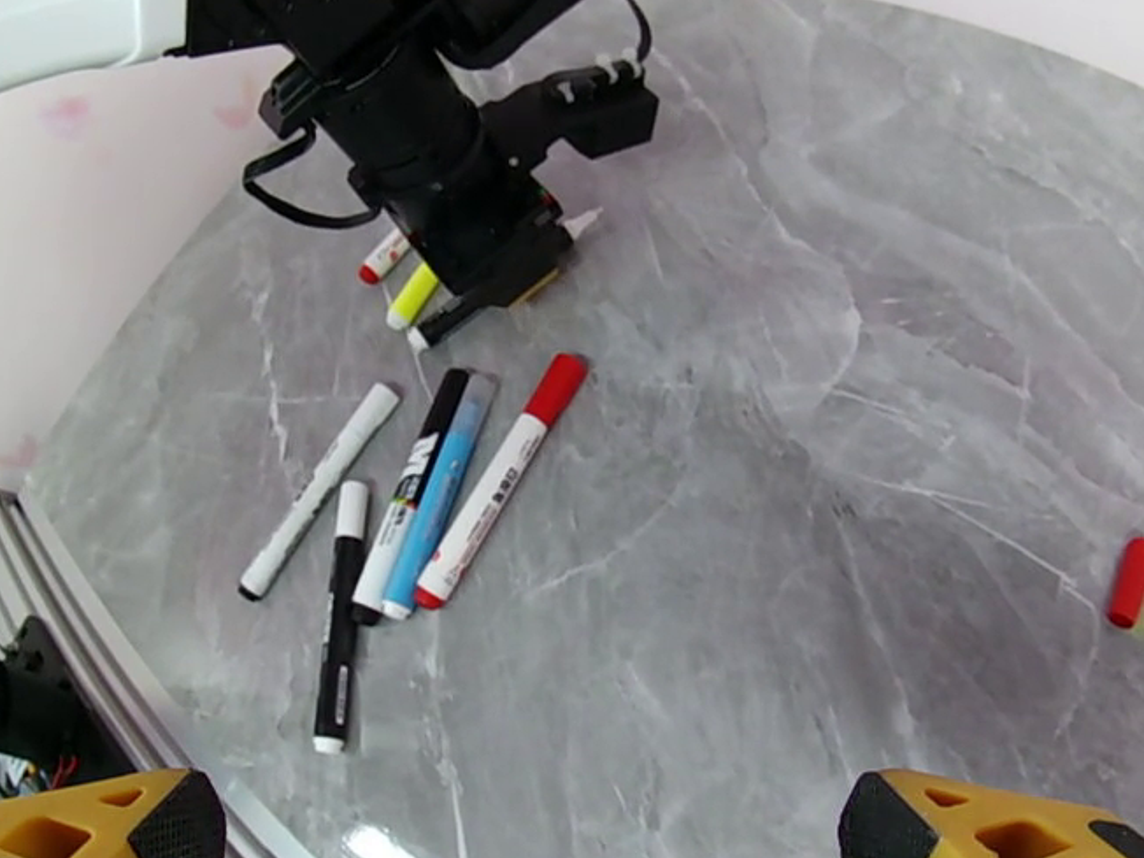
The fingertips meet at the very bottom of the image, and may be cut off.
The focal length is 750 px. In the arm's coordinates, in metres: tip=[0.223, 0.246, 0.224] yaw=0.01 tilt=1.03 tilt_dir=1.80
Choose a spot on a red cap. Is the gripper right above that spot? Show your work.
Red cap: pixel (557, 386)
Where the gripper would land: (710, 824)
Error right in the picture ≈ -0.056 m
Error up in the picture ≈ 0.214 m
Picture right, in the arm's axes = (cos(yaw), sin(yaw)) = (cos(0.01), sin(0.01)) = (1.000, 0.010)
Picture up, in the arm's axes = (-sin(yaw), cos(yaw)) = (-0.010, 1.000)
Move = error right × picture right + error up × picture up = -0.056 × (1.000, 0.010) + 0.214 × (-0.010, 1.000) = (-0.058, 0.213) m
Target = tip + move = (0.223, 0.246) + (-0.058, 0.213) = (0.165, 0.459) m
Length of the move = √((-0.058)² + 0.213²) = 0.221 m
Lined up (within 0.02 m)? 0.221 ≥ 0.02, so no
